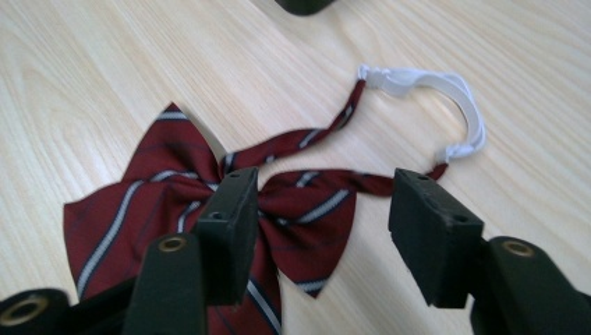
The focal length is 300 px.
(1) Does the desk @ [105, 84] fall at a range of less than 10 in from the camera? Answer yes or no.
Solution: Yes
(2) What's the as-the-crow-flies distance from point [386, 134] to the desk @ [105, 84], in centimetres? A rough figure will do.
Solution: 18 cm or so.
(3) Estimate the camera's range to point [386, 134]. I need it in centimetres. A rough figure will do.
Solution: Its depth is about 18 cm.
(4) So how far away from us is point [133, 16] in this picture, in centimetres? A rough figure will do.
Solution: Estimated at 21 cm.
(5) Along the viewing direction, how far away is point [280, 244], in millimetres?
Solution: It's about 156 mm away.
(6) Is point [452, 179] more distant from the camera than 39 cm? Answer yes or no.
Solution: No
